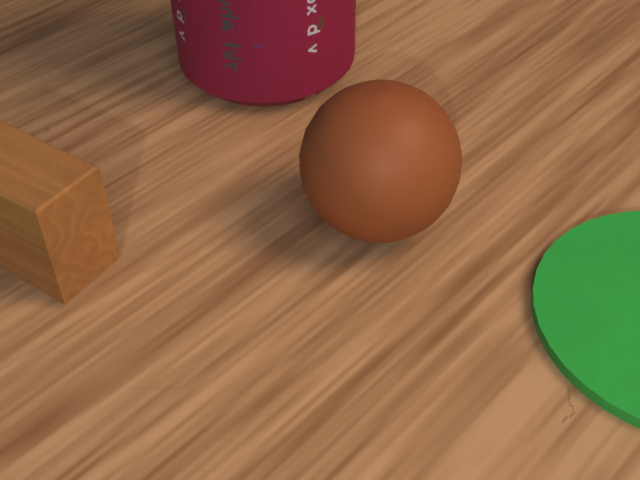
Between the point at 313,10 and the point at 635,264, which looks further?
the point at 313,10

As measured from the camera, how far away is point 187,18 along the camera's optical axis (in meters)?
0.342

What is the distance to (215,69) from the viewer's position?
1.143 ft

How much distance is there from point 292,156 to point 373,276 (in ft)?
0.234

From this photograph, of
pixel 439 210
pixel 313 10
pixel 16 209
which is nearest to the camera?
pixel 16 209

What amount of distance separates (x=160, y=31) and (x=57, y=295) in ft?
0.566

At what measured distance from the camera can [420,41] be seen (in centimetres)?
39.9

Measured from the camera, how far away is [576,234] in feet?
0.980

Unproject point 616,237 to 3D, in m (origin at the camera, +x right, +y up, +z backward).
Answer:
(0.102, 0.001, -0.298)

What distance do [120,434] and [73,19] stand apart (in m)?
0.242

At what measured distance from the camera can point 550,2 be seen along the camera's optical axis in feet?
1.392

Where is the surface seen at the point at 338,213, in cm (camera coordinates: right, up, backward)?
(0.6, 0.8, -27.7)

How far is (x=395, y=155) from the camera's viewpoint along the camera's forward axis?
264 millimetres

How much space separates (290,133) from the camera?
349 millimetres

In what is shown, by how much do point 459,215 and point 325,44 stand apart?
0.299ft

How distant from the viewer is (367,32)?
40.5 centimetres

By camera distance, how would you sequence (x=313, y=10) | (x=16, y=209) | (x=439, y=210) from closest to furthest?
(x=16, y=209), (x=439, y=210), (x=313, y=10)

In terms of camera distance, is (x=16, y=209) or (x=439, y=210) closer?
(x=16, y=209)

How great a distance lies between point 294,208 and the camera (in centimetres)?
31.6

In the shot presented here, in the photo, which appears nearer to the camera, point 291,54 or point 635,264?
point 635,264

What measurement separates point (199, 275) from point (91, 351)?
1.75 inches

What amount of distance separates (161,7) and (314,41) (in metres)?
0.117

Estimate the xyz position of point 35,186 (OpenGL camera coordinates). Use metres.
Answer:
(-0.086, 0.016, -0.262)
